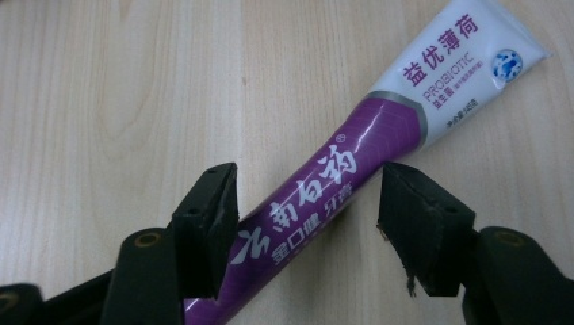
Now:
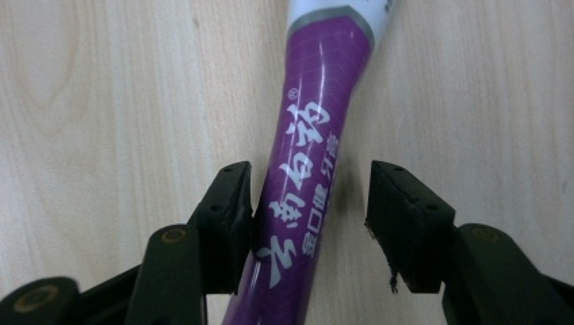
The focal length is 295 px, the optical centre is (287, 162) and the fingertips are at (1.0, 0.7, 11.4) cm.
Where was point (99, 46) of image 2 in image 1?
[165, 94]
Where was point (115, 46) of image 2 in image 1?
[178, 95]
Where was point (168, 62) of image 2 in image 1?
[217, 110]
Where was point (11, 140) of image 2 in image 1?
[83, 162]
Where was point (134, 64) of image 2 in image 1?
[190, 109]
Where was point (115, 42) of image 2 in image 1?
[178, 92]
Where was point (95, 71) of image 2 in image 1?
[159, 113]
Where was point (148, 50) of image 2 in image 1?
[203, 100]
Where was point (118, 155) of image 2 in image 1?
[164, 181]
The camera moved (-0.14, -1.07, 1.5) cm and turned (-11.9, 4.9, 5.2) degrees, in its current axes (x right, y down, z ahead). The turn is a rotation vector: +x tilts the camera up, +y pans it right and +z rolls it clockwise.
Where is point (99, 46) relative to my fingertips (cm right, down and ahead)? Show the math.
Match in image 1: (165, 94)
Lens distortion: small, but the point shifts too little to triangulate reliably
Estimated depth: about 12.2 cm
Right of the camera = (x - centre x) * depth / focal length = (99 - 287) * 12.2 / 295 = -7.8 cm
Down from the camera = (y - centre y) * depth / focal length = (46 - 162) * 12.2 / 295 = -4.8 cm
Offset = (right, down, depth) - fingertips = (-7.8, -4.8, 12.2) - (1.0, 0.7, 11.4) = (-8.8, -5.5, 0.8) cm
Would closing now pinch that exact spot? no
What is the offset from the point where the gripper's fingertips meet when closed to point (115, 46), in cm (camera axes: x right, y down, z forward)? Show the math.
Match in image 1: (178, 95)
Lens distortion: small
Corrected for the turn = (178, 95) rotated by (11.9, -4.9, -5.2) degrees = (130, 35)
Disparity in x = 130 - 115 = 15 px
Pixels from centre = 130 - 287 = -157 px
Depth = (focal length * move right - pixels from centre * move ahead) / disparity = (295 * (-0.14) - (-157) * 1.5) / 15 = (-41.3 - (-235.5)) / 15 = 194.2 / 15 = 12.9 cm
Right of the camera = (x - centre x) * depth / focal length = (115 - 287) * 12.9 / 295 = -7.5 cm
Down from the camera = (y - centre y) * depth / focal length = (46 - 162) * 12.9 / 295 = -5.1 cm
Offset = (right, down, depth) - fingertips = (-7.5, -5.1, 12.9) - (1.0, 0.7, 11.4) = (-8.5, -5.8, 1.5) cm
Would closing now pinch that exact spot? no
